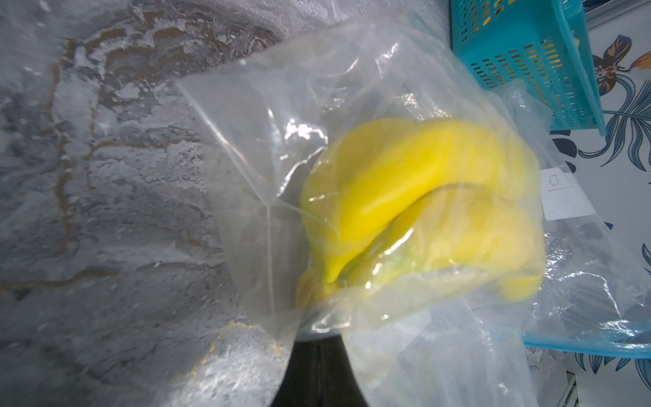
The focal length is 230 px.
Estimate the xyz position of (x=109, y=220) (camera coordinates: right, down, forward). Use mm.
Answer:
(-87, 11, 94)

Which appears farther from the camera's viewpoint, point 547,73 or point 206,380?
point 547,73

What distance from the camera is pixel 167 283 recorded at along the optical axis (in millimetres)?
102

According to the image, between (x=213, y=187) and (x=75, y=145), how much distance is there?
53mm

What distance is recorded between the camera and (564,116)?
0.358 meters

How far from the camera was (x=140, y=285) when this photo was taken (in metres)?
0.097

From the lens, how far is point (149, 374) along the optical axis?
3.75 inches

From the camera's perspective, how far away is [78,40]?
9.4 centimetres

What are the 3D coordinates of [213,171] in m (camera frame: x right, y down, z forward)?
(-0.056, -0.010, 0.119)

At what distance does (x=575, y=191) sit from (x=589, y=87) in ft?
0.451

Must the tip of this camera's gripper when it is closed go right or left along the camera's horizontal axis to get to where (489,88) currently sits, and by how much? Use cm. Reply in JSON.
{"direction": "right", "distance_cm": 24.7}

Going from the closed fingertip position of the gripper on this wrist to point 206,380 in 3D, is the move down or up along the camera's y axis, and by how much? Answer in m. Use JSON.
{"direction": "down", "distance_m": 0.032}

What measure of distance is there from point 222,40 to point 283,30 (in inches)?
1.76

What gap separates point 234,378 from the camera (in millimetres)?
113

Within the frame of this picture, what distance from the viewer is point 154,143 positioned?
10.5cm

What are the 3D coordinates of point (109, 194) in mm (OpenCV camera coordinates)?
(-88, 1, 94)

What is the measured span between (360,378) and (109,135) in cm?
18.8

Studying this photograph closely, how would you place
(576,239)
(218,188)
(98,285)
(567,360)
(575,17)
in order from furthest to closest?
(567,360) → (575,17) → (576,239) → (218,188) → (98,285)

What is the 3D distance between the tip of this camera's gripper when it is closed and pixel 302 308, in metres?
0.011

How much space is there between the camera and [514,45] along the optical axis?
0.836ft

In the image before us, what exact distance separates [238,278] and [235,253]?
0.041 ft

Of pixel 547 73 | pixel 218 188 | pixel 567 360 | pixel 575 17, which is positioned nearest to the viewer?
pixel 218 188

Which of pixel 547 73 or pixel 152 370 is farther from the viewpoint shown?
pixel 547 73

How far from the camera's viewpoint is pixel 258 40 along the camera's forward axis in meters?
0.142

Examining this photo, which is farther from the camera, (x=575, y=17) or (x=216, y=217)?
(x=575, y=17)

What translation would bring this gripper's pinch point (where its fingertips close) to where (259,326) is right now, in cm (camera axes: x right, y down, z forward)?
(-3.3, 1.8, 2.8)

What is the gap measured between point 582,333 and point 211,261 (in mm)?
367
